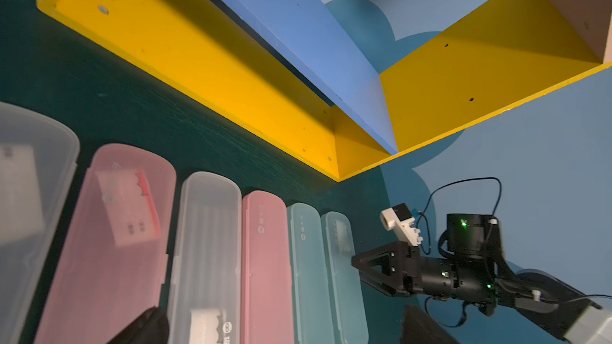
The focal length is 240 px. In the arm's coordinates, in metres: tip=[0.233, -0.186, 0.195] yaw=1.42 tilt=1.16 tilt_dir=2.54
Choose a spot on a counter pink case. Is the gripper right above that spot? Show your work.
Counter pink case: at (109, 276)
Where the gripper would land: (141, 313)
Error right in the image: about -0.031 m
Error up in the image: about 0.026 m
Image right, in the arm's axes = (cos(yaw), sin(yaw)) = (cos(1.42), sin(1.42)) = (0.150, 0.989)
Image up, in the arm's axes = (-sin(yaw), cos(yaw)) = (-0.989, 0.150)
Move = error right * image right + error up * image up = -0.031 * (0.150, 0.989) + 0.026 * (-0.989, 0.150) = (-0.030, -0.027) m
Target = tip + move = (0.233, -0.186) + (-0.030, -0.027) = (0.203, -0.213) m
Length of the move = sqrt((-0.030)^2 + (-0.027)^2) = 0.040 m
Lined up (within 0.02 m)? 0.040 >= 0.02, so no
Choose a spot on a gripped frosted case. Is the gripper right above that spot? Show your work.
Gripped frosted case: at (15, 150)
Where the gripper would land: (141, 313)
Error right in the image: about -0.117 m
Error up in the image: about 0.105 m
Image right, in the arm's axes = (cos(yaw), sin(yaw)) = (cos(1.42), sin(1.42)) = (0.150, 0.989)
Image up, in the arm's axes = (-sin(yaw), cos(yaw)) = (-0.989, 0.150)
Move = error right * image right + error up * image up = -0.117 * (0.150, 0.989) + 0.105 * (-0.989, 0.150) = (-0.121, -0.100) m
Target = tip + move = (0.233, -0.186) + (-0.121, -0.100) = (0.112, -0.286) m
Length of the move = sqrt((-0.121)^2 + (-0.100)^2) = 0.157 m
Lined up (within 0.02 m)? 0.157 >= 0.02, so no
